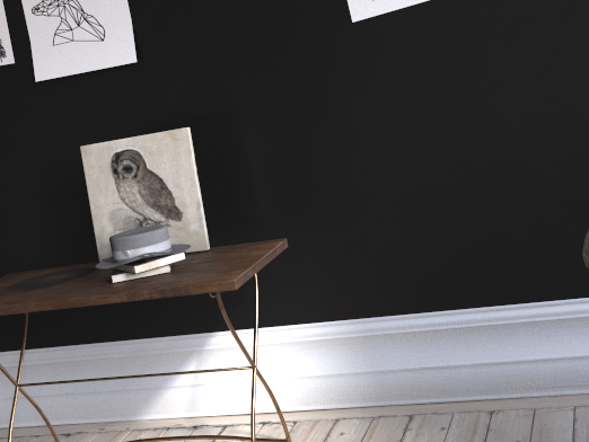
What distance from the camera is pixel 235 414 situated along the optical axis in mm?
3953

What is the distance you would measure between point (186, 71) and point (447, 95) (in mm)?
975

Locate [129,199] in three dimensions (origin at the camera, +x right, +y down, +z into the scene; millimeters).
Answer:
(-598, -79, 3589)

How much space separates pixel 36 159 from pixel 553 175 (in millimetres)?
1999

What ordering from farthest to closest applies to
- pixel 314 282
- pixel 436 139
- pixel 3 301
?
pixel 314 282 > pixel 436 139 > pixel 3 301

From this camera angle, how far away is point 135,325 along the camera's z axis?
4.04 metres

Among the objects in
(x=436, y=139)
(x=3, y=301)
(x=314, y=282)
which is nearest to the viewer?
(x=3, y=301)

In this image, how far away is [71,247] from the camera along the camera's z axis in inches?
159

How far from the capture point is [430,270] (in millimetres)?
3655

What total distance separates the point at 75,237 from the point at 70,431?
31.4 inches

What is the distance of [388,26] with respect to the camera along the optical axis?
3509 millimetres

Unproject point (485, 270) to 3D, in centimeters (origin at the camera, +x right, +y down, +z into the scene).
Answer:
(67, 17, 360)

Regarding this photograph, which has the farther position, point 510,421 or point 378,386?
point 378,386

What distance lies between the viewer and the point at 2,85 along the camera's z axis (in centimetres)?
398

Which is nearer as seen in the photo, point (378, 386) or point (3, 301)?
point (3, 301)

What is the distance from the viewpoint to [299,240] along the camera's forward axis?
377 centimetres

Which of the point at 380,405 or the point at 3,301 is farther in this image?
the point at 380,405

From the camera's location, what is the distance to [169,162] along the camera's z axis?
353cm

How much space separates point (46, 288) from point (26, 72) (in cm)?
101

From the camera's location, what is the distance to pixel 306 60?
362 cm

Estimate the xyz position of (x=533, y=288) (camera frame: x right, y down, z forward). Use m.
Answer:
(0.82, 0.23, 3.57)

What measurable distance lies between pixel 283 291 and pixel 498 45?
3.93 feet

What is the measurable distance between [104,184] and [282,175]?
66 cm
